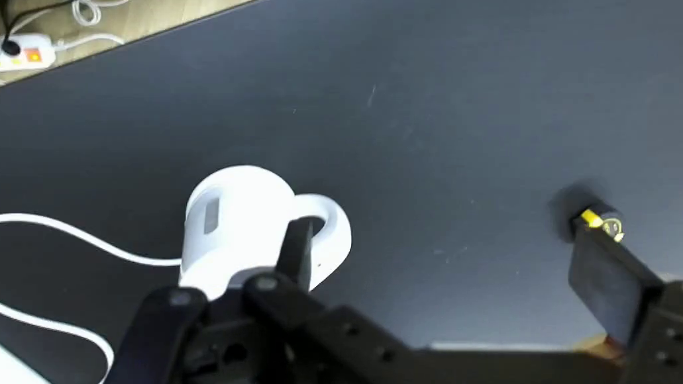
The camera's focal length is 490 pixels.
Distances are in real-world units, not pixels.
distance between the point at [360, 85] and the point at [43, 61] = 990 millimeters
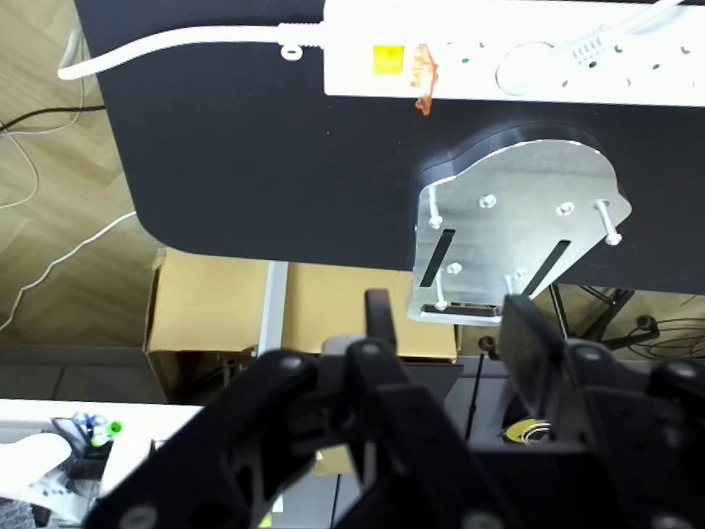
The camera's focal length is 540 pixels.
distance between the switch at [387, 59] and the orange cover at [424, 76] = 28 millimeters
